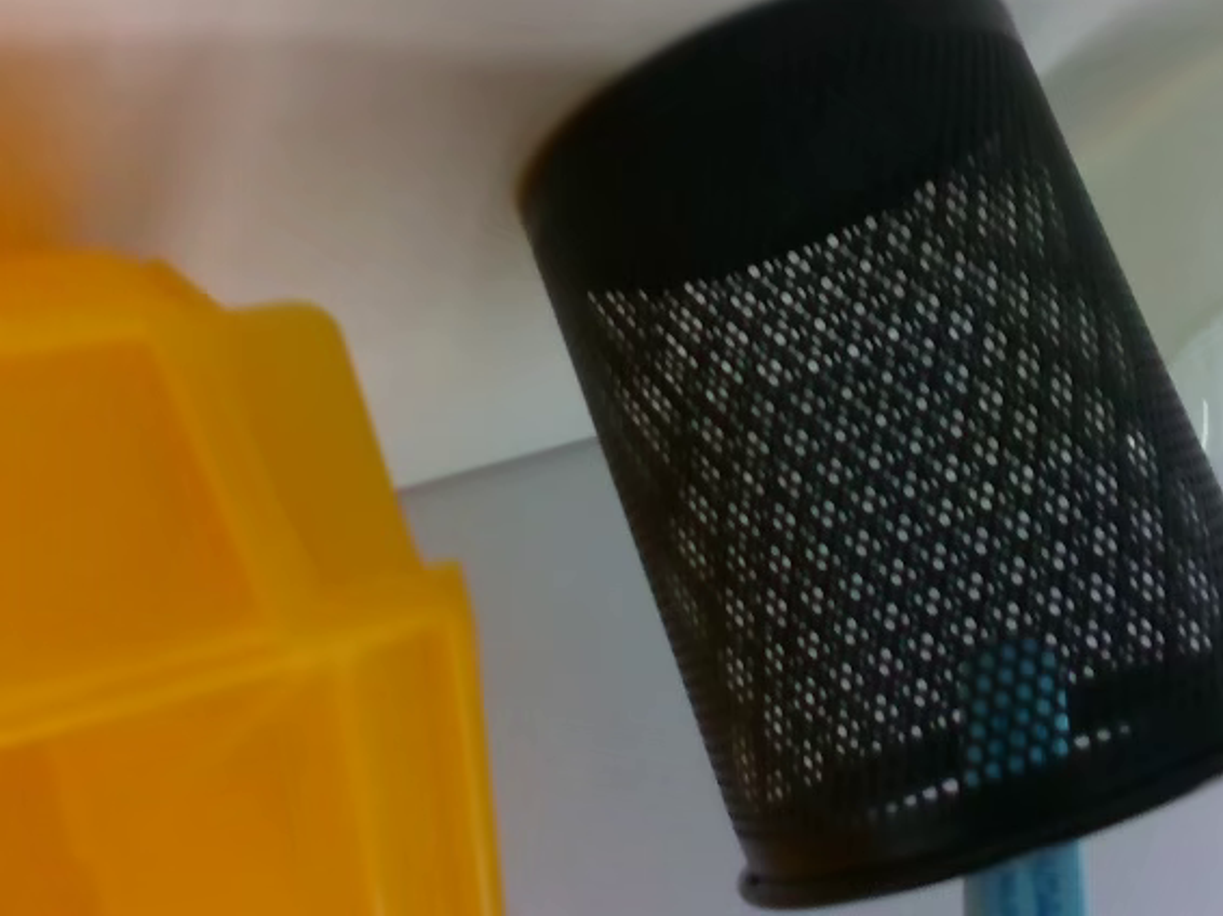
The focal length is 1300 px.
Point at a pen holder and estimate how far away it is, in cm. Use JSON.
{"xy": [908, 465], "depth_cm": 15.7}
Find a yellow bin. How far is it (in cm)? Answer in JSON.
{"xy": [197, 595], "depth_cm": 11.1}
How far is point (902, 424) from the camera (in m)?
0.158
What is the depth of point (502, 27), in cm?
14.8
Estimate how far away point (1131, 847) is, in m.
0.393
